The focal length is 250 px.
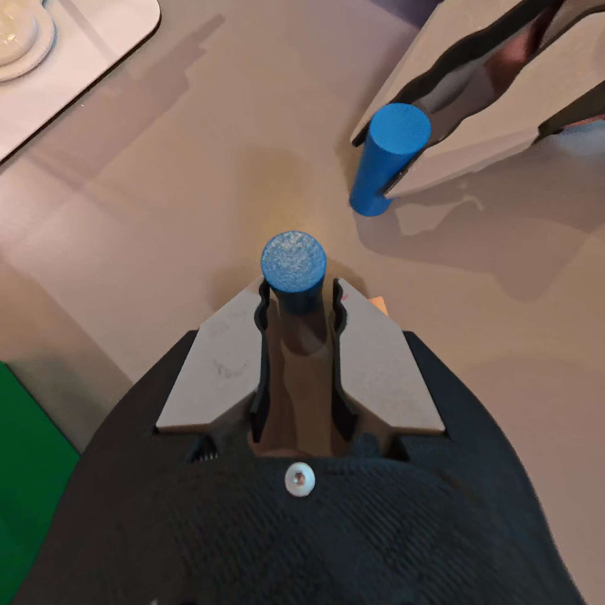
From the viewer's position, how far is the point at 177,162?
193 millimetres

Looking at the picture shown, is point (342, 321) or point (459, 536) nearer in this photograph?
point (459, 536)

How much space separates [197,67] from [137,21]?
0.224 feet

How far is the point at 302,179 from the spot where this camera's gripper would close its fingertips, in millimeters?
85

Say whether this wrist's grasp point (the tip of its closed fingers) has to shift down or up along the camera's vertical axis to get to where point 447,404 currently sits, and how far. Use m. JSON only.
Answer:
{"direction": "down", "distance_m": 0.042}

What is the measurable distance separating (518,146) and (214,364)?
6.12 inches

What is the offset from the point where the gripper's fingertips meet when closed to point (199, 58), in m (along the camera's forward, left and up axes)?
(0.058, 0.085, 0.188)

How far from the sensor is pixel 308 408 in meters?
0.16

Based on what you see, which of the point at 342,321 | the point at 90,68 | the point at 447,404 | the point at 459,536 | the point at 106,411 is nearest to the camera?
the point at 459,536

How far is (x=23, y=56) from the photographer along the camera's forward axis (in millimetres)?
204

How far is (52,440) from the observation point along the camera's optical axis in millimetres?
148

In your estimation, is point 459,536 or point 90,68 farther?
point 90,68

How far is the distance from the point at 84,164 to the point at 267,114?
5.74 inches

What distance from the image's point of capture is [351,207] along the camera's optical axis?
18.4cm

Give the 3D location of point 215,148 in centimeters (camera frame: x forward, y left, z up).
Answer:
(19.5, 6.7, 11.9)

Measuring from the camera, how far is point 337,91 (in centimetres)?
20.2

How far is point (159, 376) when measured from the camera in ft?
0.25

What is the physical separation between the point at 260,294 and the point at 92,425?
0.480 ft

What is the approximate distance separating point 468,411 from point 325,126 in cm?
21.1

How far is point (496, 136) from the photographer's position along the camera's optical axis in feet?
0.36

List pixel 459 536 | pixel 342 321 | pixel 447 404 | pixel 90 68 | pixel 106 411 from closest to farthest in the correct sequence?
pixel 459 536 < pixel 447 404 < pixel 342 321 < pixel 106 411 < pixel 90 68

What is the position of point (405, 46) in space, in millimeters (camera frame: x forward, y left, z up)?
(209, -84, 211)

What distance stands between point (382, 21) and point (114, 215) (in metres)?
0.27

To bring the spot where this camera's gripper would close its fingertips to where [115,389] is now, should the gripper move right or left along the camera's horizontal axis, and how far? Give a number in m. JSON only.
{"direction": "left", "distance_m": 0.120}

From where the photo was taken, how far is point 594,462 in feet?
0.49

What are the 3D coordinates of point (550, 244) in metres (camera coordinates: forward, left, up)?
(0.175, -0.171, 0.040)
